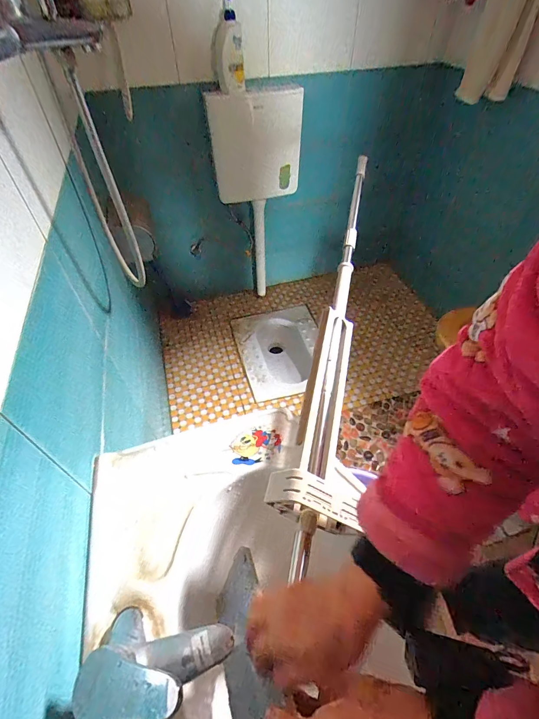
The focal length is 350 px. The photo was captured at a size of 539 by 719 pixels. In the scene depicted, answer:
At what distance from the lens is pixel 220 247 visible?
1.845 meters

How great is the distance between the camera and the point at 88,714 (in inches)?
10.98

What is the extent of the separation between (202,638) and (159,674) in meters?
0.059

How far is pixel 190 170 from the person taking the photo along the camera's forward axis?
1.537 m

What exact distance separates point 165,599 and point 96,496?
0.173 metres

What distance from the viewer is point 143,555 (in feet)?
1.456

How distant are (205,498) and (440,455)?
1.117 ft

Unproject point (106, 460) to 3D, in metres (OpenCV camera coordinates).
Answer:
(-0.254, 0.157, 0.538)

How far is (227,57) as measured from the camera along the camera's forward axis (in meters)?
1.178

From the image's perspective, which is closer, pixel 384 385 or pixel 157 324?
pixel 384 385

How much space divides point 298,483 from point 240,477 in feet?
0.469

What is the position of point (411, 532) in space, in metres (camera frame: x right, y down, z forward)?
(0.115, 0.140, 0.279)

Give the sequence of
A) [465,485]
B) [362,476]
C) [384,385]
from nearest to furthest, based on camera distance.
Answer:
[465,485]
[362,476]
[384,385]

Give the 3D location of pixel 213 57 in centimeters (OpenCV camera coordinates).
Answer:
(-20.0, -107.5, 123.0)

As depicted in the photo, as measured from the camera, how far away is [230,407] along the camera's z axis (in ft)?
4.822

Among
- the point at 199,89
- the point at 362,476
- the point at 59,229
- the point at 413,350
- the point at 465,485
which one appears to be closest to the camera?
the point at 465,485

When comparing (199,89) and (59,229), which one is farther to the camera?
(199,89)

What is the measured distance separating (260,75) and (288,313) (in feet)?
3.351

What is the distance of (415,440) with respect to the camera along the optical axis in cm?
29.6

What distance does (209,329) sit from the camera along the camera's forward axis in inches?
71.68

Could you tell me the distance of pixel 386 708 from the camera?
0.269m

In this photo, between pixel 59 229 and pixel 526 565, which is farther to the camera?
pixel 59 229

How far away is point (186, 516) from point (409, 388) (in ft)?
4.199
